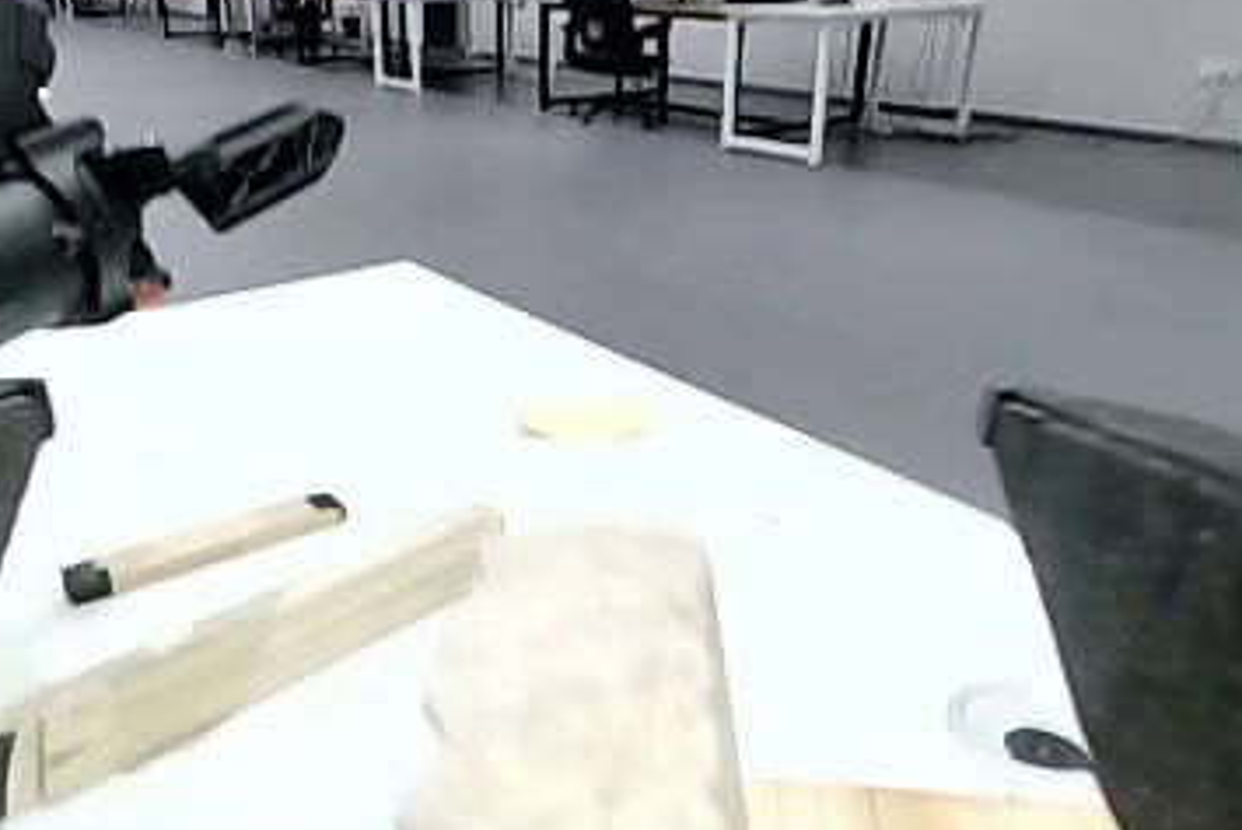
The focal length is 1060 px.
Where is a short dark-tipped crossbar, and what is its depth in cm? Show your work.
Pixel: (204, 548)
Edges: (63, 589), (340, 502)
Size in pixels = √((340 − 63)² + (589 − 502)²) = 290 px
Actual size ≈ 13.5 cm
Distance = focal length × actual size ÷ size in pixels = 1060 × 13.5 ÷ 290 = 49.3 cm
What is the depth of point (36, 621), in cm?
46.3
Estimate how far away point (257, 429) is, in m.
0.654
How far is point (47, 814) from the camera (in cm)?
36.1
